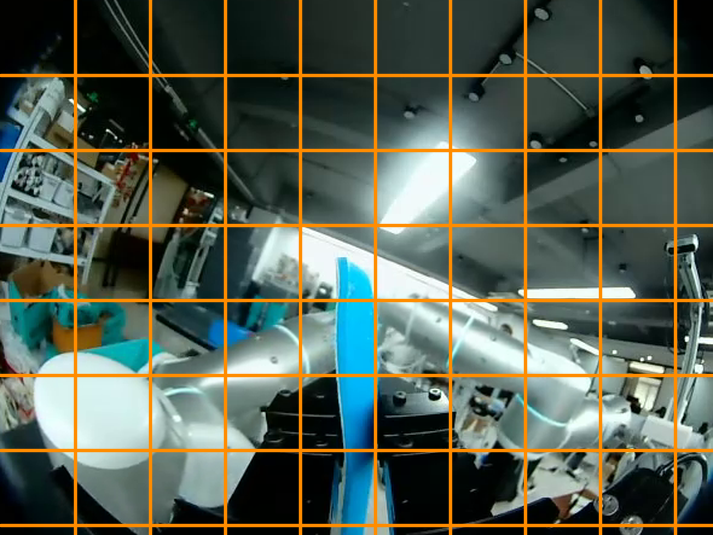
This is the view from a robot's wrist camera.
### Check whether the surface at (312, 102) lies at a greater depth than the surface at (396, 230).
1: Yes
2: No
2

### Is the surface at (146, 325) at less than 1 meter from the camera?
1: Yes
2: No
2

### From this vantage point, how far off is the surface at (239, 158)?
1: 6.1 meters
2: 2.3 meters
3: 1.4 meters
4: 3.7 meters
4

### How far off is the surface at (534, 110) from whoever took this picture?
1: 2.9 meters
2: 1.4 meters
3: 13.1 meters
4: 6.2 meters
2

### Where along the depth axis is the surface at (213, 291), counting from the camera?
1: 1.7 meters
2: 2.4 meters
1

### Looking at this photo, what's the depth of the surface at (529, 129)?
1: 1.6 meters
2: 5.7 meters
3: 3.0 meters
1

